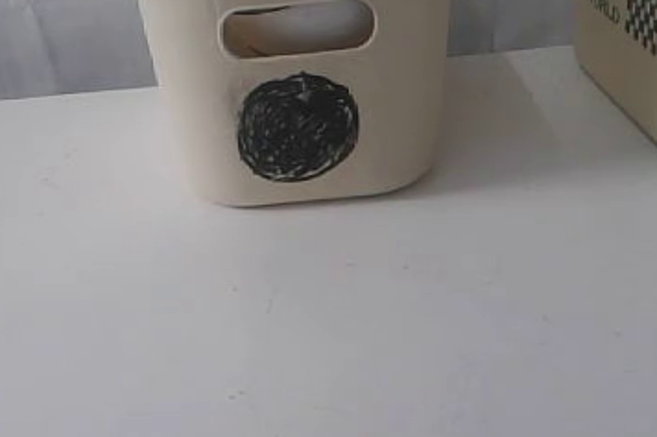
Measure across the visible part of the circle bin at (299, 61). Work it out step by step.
Physical span ≈ 15.5 cm
Edge pixels: (152, 53), (445, 53)
Span in pixels = 445 - 152 = 293 px
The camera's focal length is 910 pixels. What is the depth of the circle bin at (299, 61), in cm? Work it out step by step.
Distance = focal length * physical span / span in pixels = 910 * 15.5 / 293 = 48.1 cm
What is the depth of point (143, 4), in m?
0.466
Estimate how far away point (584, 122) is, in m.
0.589
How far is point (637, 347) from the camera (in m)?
0.396
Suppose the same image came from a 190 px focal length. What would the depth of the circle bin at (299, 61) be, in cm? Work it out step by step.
Distance = focal length * physical span / span in pixels = 190 * 15.5 / 293 = 10.1 cm
